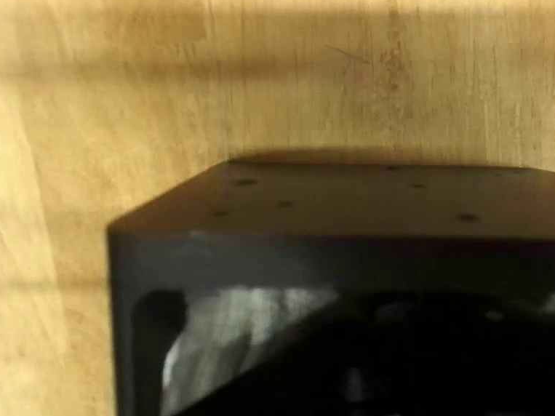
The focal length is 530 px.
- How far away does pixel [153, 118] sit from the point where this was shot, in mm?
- 223 mm.
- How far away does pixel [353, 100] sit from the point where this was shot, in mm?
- 216 mm.
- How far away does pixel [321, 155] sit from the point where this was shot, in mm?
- 221 mm.
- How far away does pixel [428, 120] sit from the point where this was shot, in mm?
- 216 mm.
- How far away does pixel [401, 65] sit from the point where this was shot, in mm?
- 213 mm.
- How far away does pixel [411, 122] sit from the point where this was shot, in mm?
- 216 mm.
